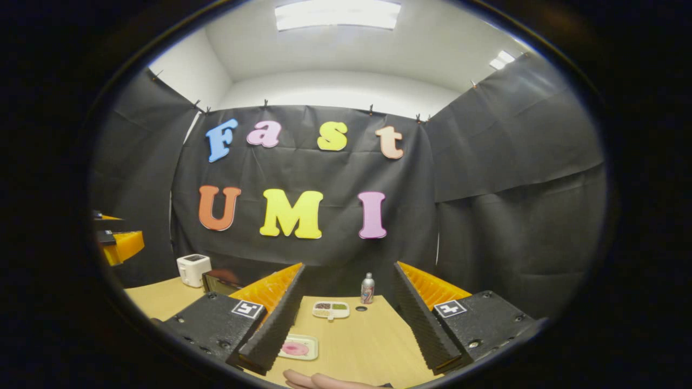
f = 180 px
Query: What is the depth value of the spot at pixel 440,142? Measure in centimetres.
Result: 102.1 cm
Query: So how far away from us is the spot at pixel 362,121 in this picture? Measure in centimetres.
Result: 117.0 cm
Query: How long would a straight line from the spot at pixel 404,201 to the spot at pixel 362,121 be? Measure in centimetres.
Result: 72.2 cm
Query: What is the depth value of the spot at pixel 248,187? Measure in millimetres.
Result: 948 mm
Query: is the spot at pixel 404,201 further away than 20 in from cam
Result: yep
